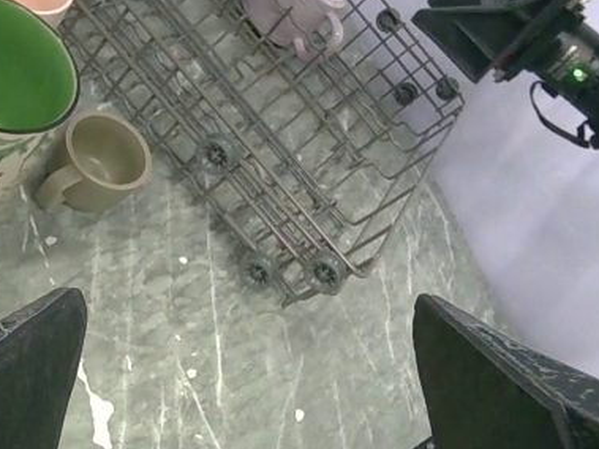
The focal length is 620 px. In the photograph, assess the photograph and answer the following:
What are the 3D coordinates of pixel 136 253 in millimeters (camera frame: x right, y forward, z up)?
(-127, 475, -23)

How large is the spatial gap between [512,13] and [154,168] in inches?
12.89

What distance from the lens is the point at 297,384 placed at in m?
0.53

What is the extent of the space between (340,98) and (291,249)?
0.925 ft

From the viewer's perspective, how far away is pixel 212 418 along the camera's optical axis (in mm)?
454

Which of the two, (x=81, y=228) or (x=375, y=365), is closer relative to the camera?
(x=81, y=228)

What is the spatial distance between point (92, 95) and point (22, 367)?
1.471 feet

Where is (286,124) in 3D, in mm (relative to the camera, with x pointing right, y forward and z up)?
(-15, 691, 112)

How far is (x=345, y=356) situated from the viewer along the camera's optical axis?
1.916ft

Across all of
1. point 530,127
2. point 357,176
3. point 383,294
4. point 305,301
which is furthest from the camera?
point 530,127

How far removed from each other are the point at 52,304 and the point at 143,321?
0.33 metres

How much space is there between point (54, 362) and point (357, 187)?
2.030 ft

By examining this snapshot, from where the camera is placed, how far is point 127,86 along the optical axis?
55.2cm

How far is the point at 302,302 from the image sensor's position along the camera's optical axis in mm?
580

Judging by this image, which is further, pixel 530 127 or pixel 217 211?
pixel 530 127

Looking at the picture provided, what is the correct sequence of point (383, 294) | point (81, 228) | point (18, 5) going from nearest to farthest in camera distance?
point (18, 5) → point (81, 228) → point (383, 294)

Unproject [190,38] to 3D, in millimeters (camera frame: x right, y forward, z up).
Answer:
(-115, 644, 195)

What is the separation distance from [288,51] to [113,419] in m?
0.51

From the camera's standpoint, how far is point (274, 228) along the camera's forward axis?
0.57 metres

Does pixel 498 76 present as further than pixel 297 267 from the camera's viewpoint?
No

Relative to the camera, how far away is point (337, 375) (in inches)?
22.28

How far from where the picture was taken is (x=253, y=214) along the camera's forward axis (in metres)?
0.59

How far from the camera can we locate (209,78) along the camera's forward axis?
639 millimetres
